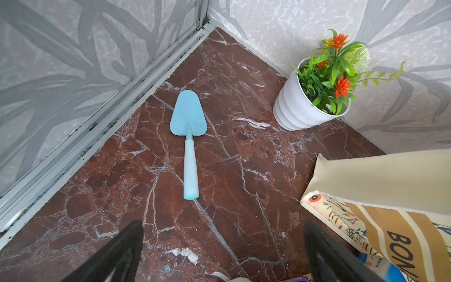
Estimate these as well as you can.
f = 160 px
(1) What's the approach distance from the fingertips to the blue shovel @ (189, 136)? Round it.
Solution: Roughly 22 centimeters.
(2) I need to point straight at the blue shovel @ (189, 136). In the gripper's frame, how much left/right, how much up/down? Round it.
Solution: The sideways and vertical offset from the gripper's axis to the blue shovel @ (189, 136) is 7 centimeters to the left and 5 centimeters down.
